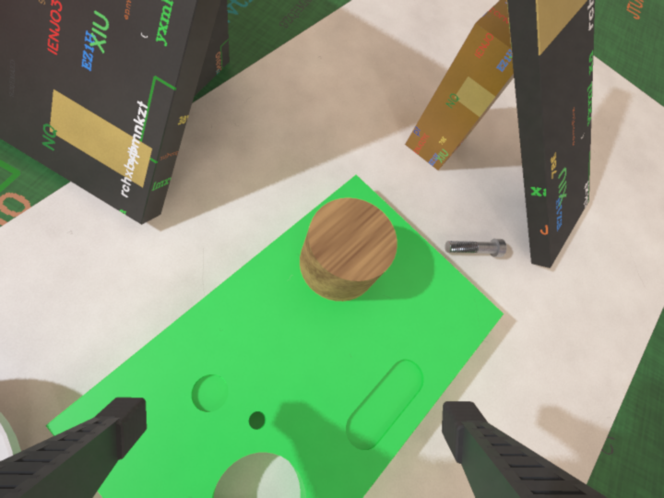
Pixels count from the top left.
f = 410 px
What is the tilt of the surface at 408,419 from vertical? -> 90°.
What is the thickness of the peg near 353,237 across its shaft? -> 0.04 m.
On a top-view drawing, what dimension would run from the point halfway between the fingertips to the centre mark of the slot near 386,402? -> 0.05 m.
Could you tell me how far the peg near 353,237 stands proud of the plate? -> 0.04 m.
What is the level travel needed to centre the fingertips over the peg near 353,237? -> 0.08 m.
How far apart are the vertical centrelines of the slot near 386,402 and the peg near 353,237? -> 0.08 m.
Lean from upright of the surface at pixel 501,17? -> 90°.
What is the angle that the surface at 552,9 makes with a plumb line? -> 42°.
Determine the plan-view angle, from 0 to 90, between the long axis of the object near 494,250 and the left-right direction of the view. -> 3°.
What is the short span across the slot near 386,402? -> 0.02 m.
